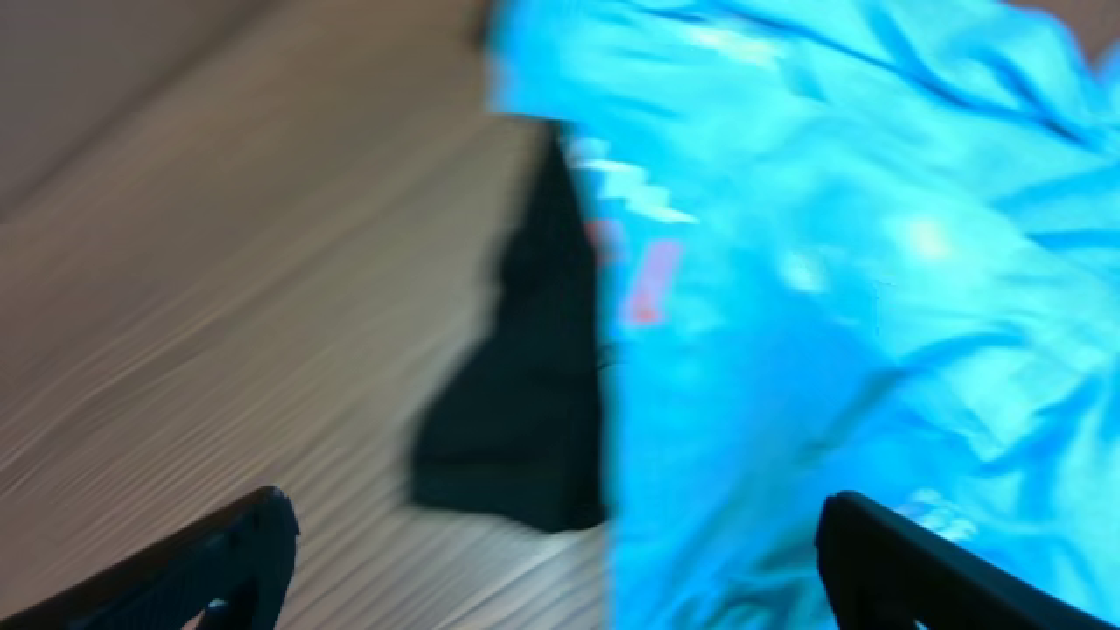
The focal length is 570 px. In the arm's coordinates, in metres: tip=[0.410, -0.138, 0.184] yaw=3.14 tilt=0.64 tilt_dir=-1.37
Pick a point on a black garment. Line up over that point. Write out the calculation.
Black garment: at (511, 422)
Spot straight below the gripper: (613, 459)
Offset right in the picture ≈ -0.050 m
Offset up in the picture ≈ 0.018 m
Picture right, in the arm's axes = (cos(yaw), sin(yaw)) = (cos(3.14), sin(3.14)) = (-1.000, 0.002)
Picture up, in the arm's axes = (-sin(yaw), cos(yaw)) = (-0.002, -1.000)
Move = offset right × picture right + offset up × picture up = -0.050 × (-1.000, 0.002) + 0.018 × (-0.002, -1.000) = (0.050, -0.018) m
Goal = tip + move = (0.410, -0.138) + (0.050, -0.018) = (0.460, -0.156) m
Length of the move = √(0.050² + (-0.018)²) = 0.053 m
Lined up to begin with (within 0.02 m)? 0.053 ≥ 0.02, so no
